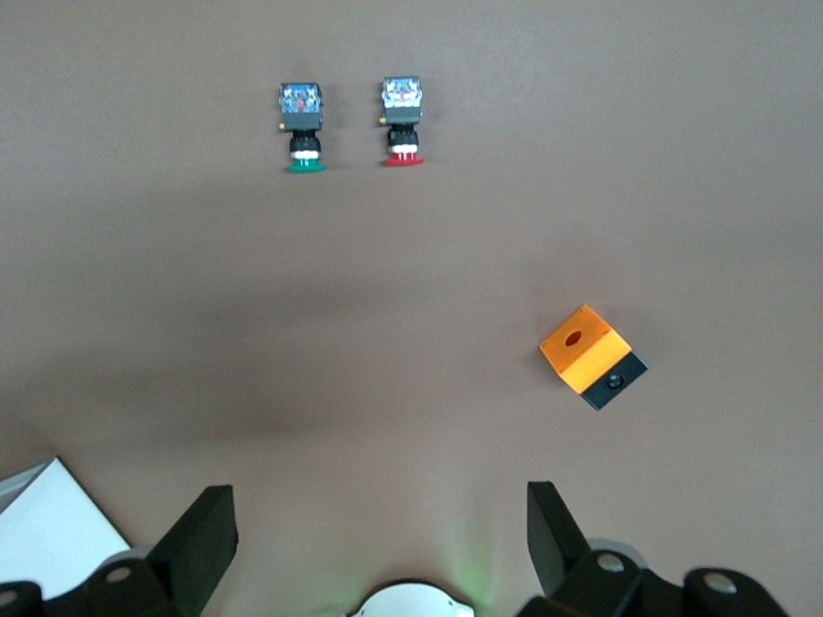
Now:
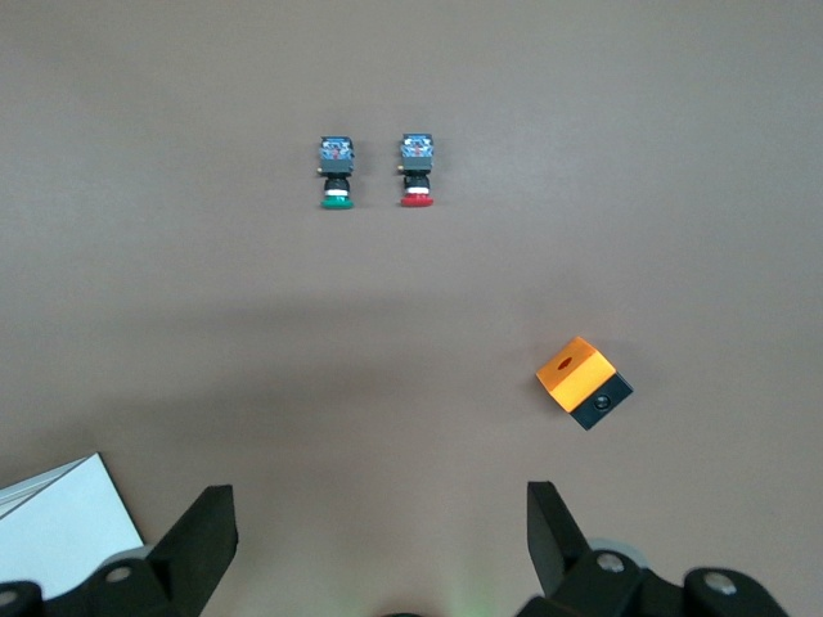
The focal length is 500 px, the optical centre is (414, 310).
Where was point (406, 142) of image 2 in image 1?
[389, 87]
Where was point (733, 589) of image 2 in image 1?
on the gripper
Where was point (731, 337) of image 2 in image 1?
[747, 298]
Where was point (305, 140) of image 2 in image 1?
[261, 86]
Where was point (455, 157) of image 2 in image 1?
[447, 102]
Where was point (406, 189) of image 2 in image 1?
[391, 147]
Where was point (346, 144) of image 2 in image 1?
[313, 92]
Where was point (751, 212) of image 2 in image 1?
[784, 160]
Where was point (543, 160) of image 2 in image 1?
[552, 103]
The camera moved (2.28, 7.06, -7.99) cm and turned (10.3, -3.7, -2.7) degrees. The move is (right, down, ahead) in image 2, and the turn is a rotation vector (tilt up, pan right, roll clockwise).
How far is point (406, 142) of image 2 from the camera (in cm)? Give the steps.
Match in image 1: (389, 87)
Lens distortion: small
Corrected for the turn = (389, 87) rotated by (-10.3, 3.7, 2.7) degrees = (430, 188)
Parallax in y = 188 − 142 = 46 px
Pixels from centre = 188 − 310 = -122 px
Depth = (focal length × move down − pixels from centre × move ahead) / parallax = (500 × 7.06 − (-122) × (-7.99)) / 46 = (3530 − 974.78) / 46 = 2555.22 / 46 = 55.5 cm
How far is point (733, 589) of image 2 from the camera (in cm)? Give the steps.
Match in image 1: it moves with the camera, so can't triangulate
Depth by eye ≈ 9.2 cm
